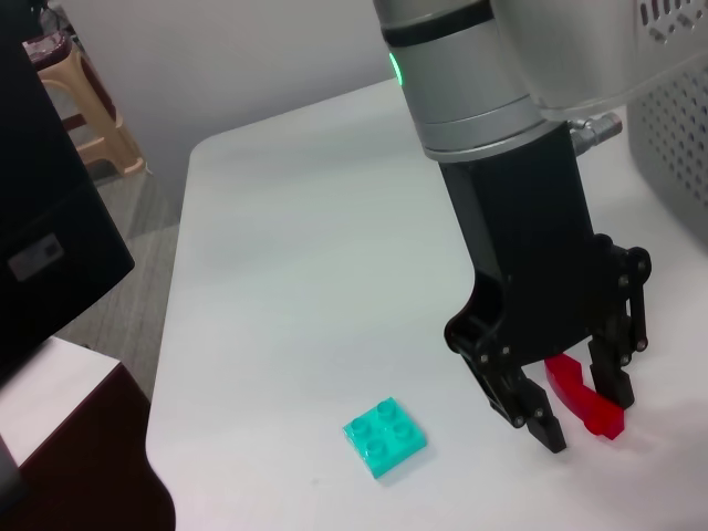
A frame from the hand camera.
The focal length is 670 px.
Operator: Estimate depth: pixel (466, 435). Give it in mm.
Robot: 330 mm
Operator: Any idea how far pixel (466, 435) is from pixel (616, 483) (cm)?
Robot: 7.1 cm
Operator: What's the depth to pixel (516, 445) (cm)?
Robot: 31.8 cm
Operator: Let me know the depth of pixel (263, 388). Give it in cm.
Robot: 39.2 cm
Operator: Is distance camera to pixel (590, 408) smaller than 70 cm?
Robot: yep
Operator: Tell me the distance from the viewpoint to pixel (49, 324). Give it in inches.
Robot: 27.6 in
